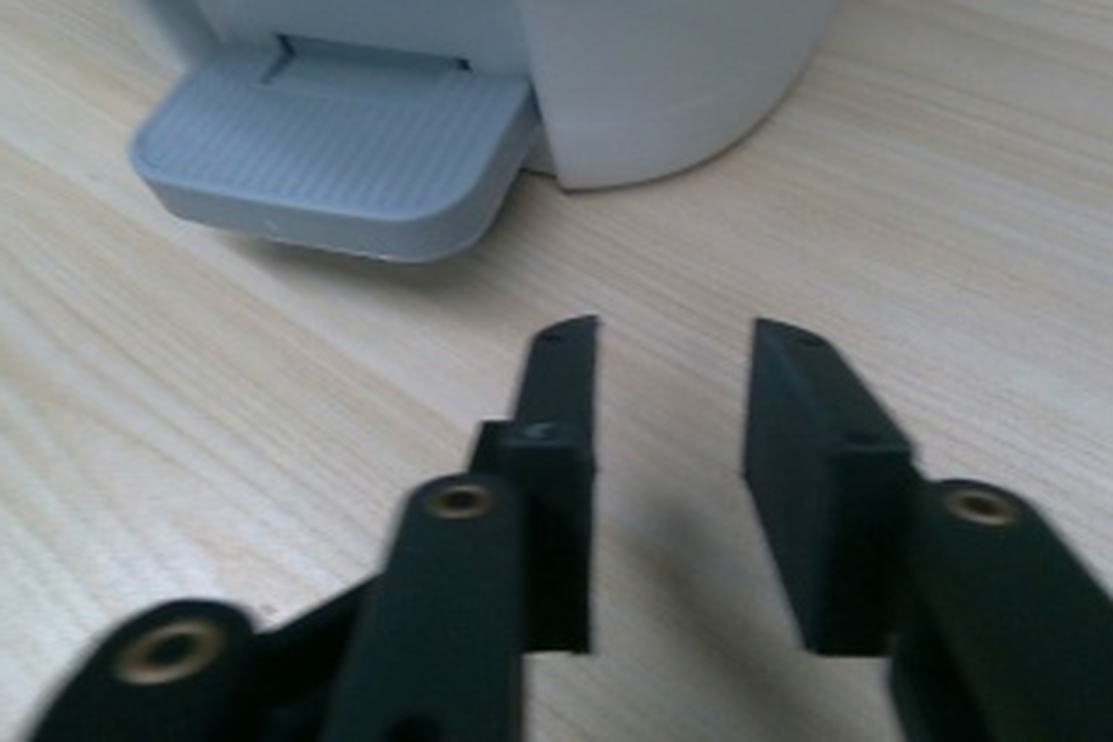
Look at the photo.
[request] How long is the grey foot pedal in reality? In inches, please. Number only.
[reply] 2.6
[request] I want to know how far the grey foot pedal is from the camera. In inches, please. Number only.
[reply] 5.0
